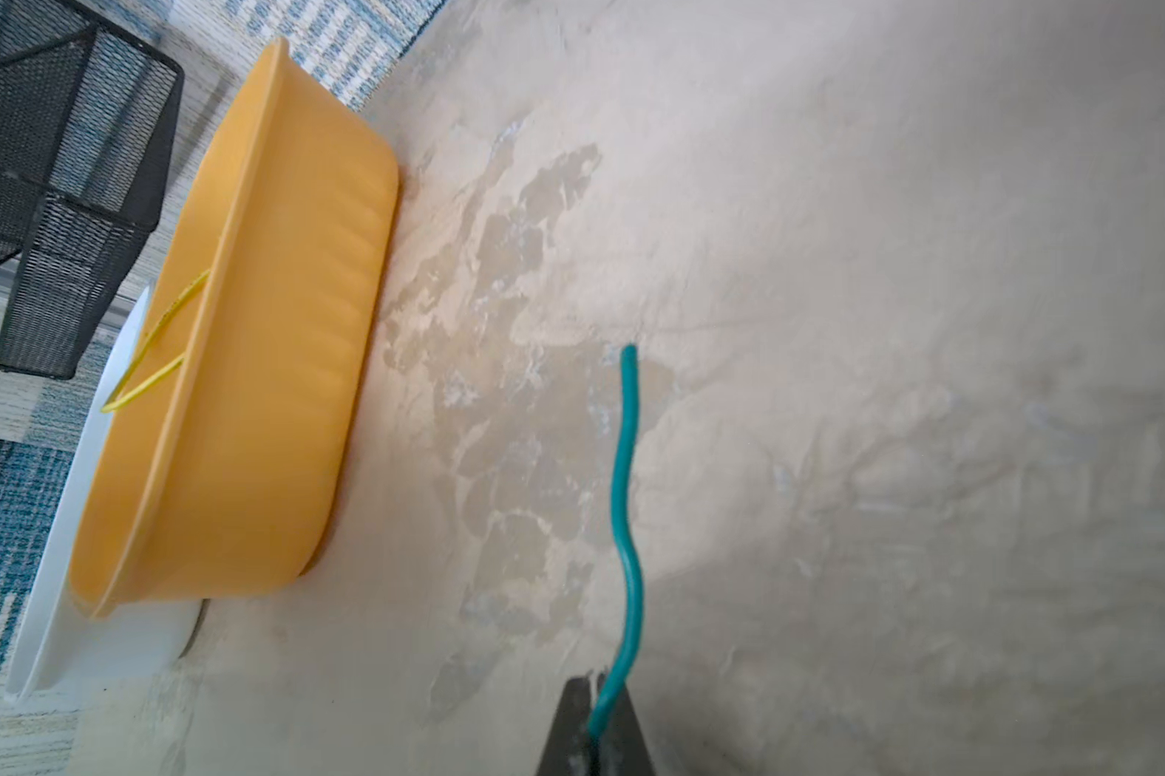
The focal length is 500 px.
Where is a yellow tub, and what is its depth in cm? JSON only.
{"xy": [224, 450], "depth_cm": 17.9}
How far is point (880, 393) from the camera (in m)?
0.090
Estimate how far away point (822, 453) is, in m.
0.094
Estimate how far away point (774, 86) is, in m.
0.122
